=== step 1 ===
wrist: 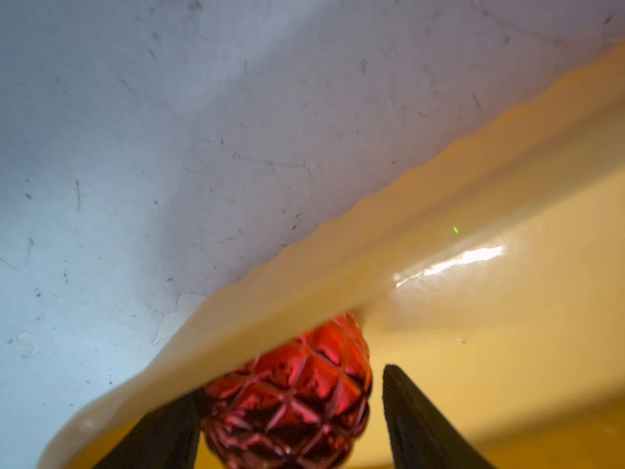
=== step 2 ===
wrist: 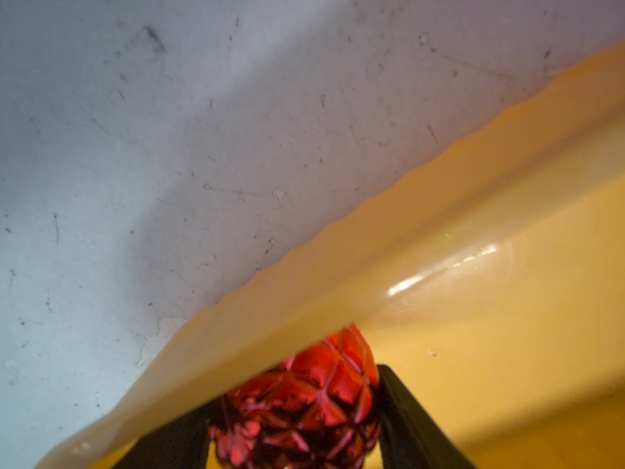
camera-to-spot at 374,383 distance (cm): 8.1
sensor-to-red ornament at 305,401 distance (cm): 7.0
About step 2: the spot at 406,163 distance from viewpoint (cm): 9.5
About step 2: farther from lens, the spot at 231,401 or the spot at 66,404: spot at 66,404
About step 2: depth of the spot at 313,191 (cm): 9.8
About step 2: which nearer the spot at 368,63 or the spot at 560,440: spot at 368,63
